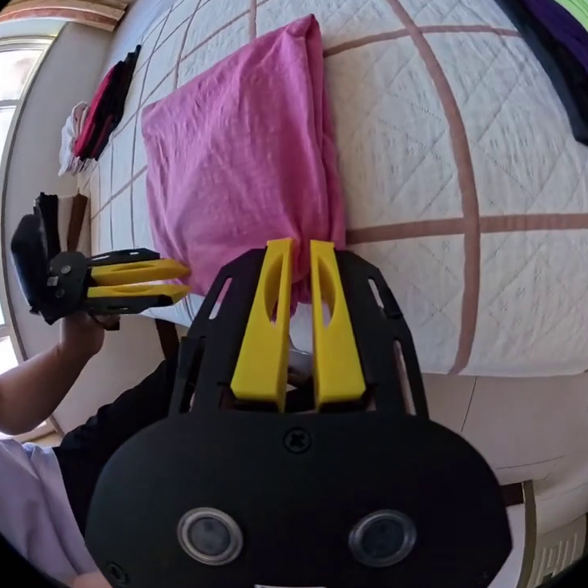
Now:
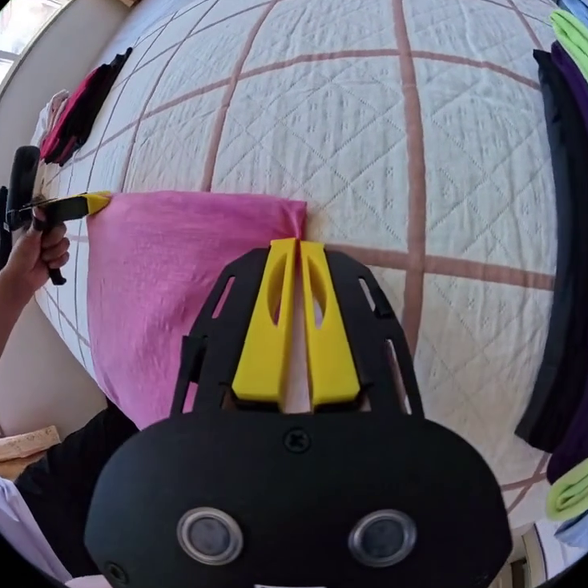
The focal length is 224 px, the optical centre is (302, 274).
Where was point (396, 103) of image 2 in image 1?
out of view
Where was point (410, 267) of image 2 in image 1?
[411, 35]
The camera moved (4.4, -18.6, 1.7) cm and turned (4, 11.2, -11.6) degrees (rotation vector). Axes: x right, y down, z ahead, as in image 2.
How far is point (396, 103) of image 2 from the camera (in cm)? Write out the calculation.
In image 1: out of view, so can't triangulate
Depth by eye ≈ 13.7 cm
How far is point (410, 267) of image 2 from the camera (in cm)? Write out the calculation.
In image 1: (411, 35)
Lens distortion: too large to triangulate
Depth by eye ≈ 13.8 cm
